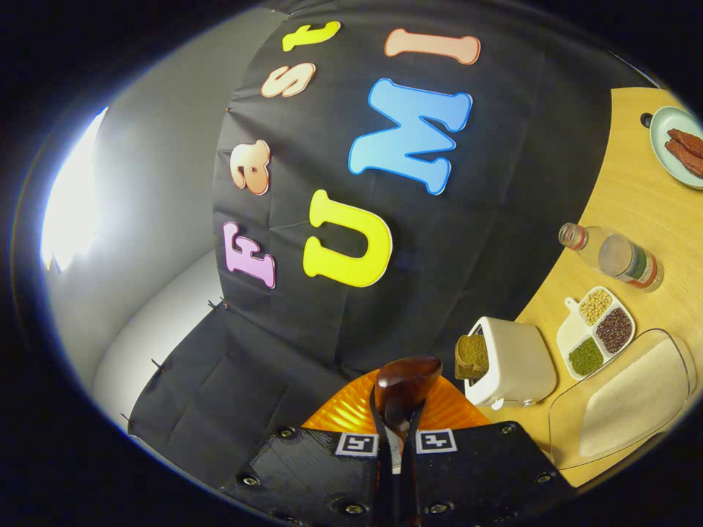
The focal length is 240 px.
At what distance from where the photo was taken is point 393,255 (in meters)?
0.740

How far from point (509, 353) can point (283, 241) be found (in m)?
0.827

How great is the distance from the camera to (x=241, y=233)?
0.948m

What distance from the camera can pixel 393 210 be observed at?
2.228 ft

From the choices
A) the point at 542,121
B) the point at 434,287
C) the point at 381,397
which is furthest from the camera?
the point at 434,287

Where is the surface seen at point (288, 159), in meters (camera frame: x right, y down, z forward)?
(-0.242, -0.417, 0.753)

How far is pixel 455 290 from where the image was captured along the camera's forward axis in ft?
2.269

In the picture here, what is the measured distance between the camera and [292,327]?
0.983 meters

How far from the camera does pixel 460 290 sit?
68.4 centimetres

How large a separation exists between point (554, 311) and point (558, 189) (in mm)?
372

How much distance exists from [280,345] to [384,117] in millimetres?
1079

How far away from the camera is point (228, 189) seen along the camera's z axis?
919 mm

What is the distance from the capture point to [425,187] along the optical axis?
607 millimetres

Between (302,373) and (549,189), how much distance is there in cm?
121.4

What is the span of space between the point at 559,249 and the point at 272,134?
1067 millimetres

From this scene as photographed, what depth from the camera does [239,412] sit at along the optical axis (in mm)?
937

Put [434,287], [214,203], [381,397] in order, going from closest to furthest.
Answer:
[381,397] → [434,287] → [214,203]

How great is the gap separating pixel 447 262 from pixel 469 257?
6.8 cm

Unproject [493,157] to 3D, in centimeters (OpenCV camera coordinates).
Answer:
(35.4, -32.3, 47.9)

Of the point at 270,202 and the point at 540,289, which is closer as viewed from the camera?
the point at 540,289

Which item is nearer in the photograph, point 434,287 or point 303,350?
point 434,287

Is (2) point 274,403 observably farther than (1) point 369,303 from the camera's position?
Yes

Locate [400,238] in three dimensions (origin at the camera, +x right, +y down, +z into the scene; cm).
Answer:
(14.7, -8.6, 70.8)
